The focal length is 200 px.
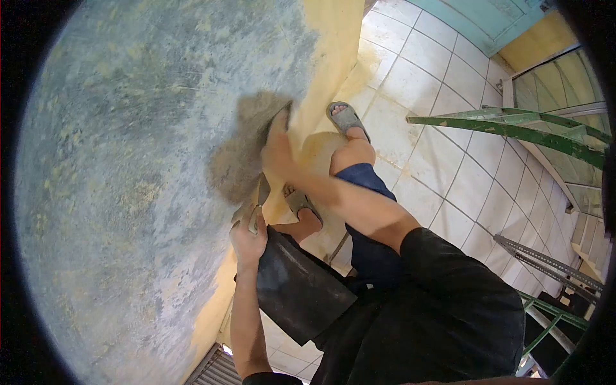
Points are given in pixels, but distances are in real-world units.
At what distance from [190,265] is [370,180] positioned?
471mm

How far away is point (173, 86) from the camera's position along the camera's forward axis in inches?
5.82

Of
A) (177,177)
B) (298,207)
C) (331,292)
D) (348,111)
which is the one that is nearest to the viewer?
(177,177)

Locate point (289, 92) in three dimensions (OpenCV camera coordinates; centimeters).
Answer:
(-6.5, -24.7, 43.6)

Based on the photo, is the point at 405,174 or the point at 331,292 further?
the point at 405,174

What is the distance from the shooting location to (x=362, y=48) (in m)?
0.894

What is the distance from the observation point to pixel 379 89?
2.939ft

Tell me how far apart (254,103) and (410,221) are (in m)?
0.363

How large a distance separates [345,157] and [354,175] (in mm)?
48

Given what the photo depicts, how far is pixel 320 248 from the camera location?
102.2 cm

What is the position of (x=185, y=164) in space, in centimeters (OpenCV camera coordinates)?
(-18.9, -4.2, 23.9)

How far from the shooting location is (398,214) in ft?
1.106

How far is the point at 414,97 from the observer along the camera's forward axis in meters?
0.871

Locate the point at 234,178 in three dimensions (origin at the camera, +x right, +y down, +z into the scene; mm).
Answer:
(-186, -32, 422)

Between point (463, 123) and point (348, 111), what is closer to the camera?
point (463, 123)

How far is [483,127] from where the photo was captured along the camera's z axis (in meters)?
0.400

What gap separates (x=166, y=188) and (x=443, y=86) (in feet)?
4.186

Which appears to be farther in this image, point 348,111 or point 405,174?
point 405,174

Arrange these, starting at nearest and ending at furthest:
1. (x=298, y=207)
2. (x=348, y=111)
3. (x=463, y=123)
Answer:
(x=463, y=123)
(x=348, y=111)
(x=298, y=207)

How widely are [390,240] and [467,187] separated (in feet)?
3.022

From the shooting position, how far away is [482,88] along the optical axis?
0.783 m

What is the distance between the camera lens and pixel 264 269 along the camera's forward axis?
1.494ft

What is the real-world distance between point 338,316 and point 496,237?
4.128ft
